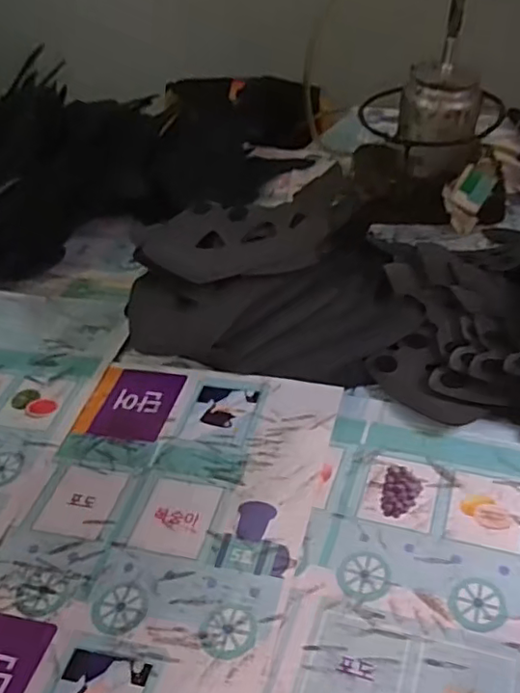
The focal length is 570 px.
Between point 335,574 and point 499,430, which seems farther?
point 499,430

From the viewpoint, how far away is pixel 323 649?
0.370 m

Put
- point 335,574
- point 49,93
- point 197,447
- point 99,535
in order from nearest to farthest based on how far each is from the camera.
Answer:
point 335,574 < point 99,535 < point 197,447 < point 49,93

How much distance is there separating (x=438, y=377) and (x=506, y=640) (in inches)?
9.59

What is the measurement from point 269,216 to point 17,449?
13.59 inches

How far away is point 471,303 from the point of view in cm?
57.1

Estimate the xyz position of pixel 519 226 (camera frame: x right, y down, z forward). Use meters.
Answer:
(0.348, -0.158, 0.762)

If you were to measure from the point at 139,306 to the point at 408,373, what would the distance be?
0.274 metres

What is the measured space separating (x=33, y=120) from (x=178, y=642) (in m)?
0.687

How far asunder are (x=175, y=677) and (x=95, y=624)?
2.95 inches

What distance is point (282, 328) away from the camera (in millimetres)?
595

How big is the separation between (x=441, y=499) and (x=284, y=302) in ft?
0.856

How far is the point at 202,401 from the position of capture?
55.6cm

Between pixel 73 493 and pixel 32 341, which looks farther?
pixel 32 341

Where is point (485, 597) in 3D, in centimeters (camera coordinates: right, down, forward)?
(16.3, 18.0, 38.0)

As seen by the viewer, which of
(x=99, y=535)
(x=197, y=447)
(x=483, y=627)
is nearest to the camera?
(x=483, y=627)

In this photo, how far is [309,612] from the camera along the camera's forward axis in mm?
390

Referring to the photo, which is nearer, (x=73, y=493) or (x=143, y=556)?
(x=143, y=556)

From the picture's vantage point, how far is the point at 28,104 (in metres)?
0.829

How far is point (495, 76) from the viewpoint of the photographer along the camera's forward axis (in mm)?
2235

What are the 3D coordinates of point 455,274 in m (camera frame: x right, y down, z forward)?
(0.207, -0.075, 0.602)

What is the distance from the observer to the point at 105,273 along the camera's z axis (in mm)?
790

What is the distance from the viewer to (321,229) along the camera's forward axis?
62.5cm
